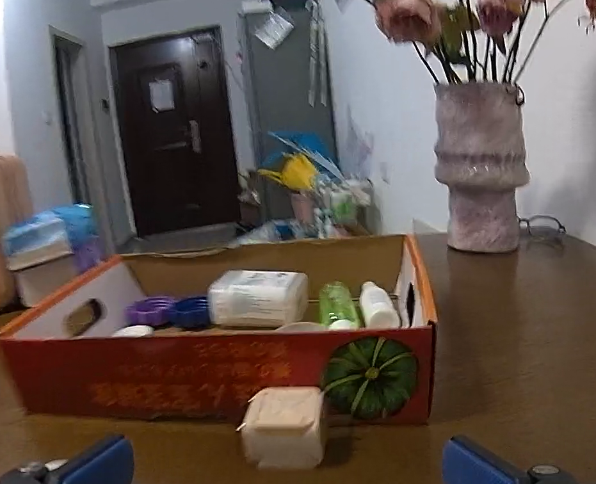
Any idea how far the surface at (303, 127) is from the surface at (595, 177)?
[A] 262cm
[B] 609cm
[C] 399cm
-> A
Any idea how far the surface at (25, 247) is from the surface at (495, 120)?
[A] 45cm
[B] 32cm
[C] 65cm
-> C
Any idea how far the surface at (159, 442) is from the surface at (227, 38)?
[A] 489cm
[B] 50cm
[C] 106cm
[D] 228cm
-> A
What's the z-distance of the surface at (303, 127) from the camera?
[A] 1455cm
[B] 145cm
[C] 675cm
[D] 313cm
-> D
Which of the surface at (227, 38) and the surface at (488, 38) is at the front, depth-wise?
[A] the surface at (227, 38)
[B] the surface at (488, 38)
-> B
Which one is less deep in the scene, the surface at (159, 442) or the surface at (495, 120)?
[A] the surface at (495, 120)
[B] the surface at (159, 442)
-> B
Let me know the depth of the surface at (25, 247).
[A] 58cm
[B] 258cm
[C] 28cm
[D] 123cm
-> A
